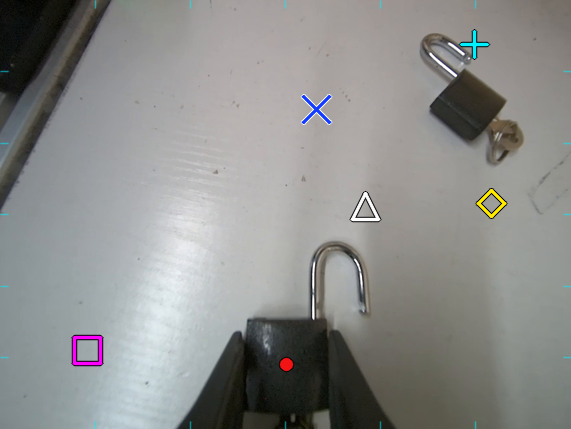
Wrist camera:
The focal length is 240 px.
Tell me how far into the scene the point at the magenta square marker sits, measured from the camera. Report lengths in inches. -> about 3.8 inches
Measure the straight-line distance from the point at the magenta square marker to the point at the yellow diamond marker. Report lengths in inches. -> about 7.7 inches
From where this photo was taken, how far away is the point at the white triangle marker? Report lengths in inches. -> about 4.7 inches
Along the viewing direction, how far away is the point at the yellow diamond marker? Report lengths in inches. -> about 4.8 inches
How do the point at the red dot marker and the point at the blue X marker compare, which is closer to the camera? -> the point at the red dot marker
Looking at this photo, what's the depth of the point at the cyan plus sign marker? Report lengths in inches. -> about 6.0 inches
